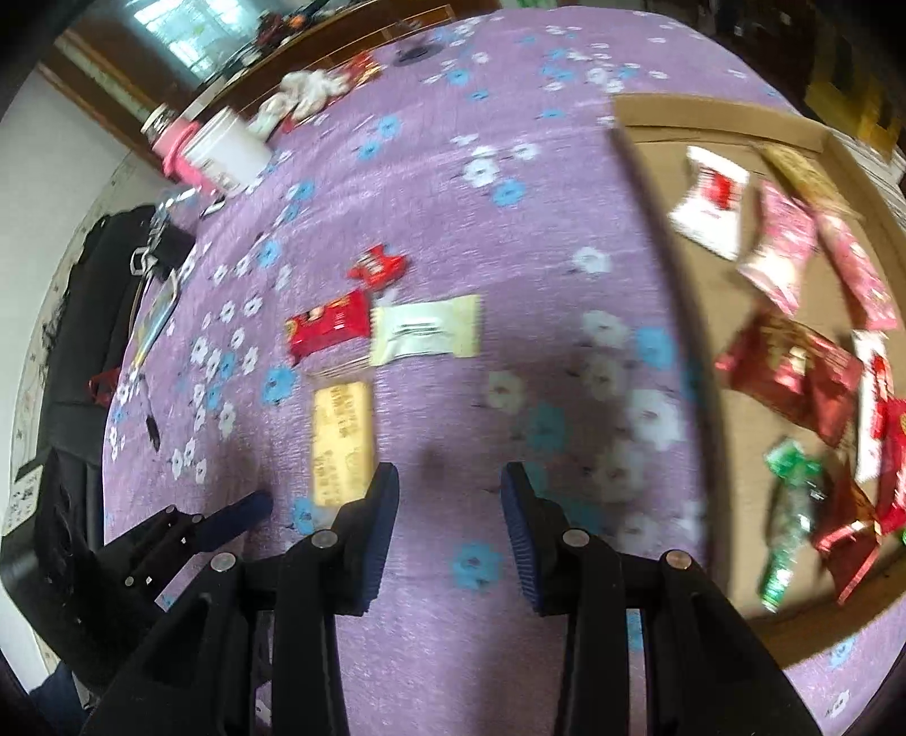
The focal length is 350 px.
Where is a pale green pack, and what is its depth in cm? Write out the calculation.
Pixel: (428, 334)
Edge pixels: (422, 302), (427, 354)
Apparent size = sqrt((427 - 422)^2 + (354 - 302)^2) = 52 px
True size: about 2.5 cm
Depth = focal length * true size / apparent size = 350 * 2.5 / 52 = 16.8 cm
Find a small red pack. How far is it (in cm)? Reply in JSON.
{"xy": [378, 266], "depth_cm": 19.0}
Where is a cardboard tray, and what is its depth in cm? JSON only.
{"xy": [652, 187], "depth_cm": 16.1}
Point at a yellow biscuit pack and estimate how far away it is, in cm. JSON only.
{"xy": [341, 442], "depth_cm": 16.8}
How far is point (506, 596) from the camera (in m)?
0.129
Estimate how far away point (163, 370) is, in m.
0.280
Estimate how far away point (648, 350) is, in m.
0.140
